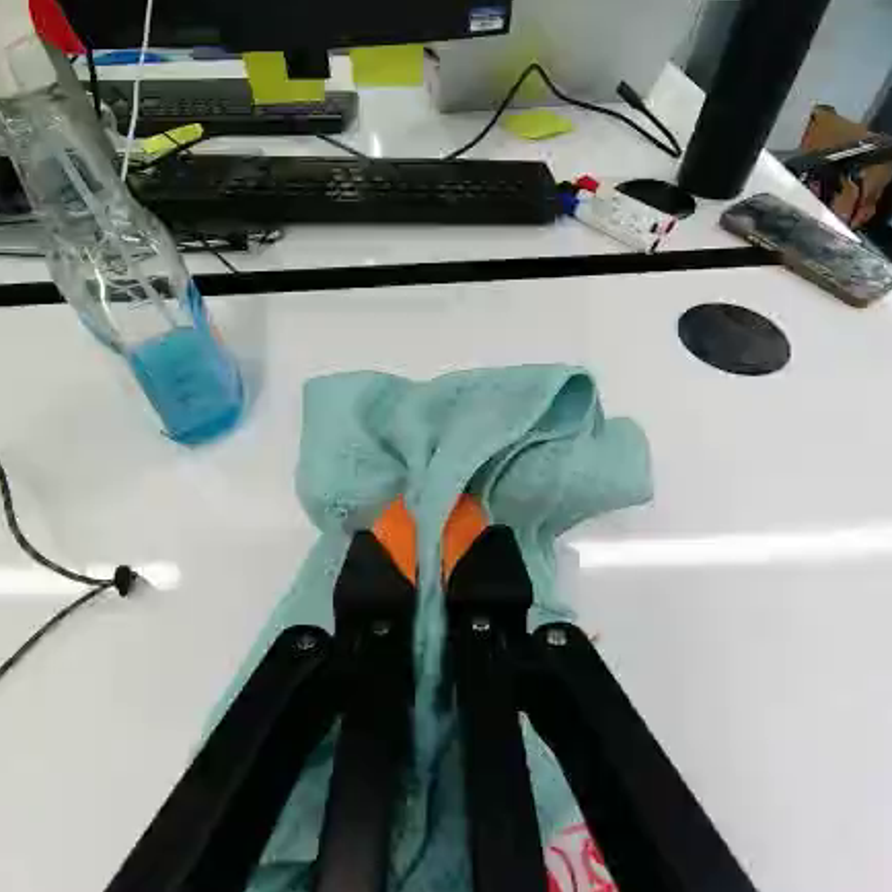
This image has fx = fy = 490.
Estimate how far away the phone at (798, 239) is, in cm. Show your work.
Physical size: about 16.4 cm
Opposite edges: (737, 203), (887, 292)
Apparent size = sqrt((887 - 737)^2 + (292 - 203)^2) = 174 px
Depth = focal length * physical size / apparent size = 490 * 16.4 / 174 = 46.2 cm
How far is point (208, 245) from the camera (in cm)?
48.9
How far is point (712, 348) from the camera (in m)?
0.41
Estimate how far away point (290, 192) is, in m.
0.50
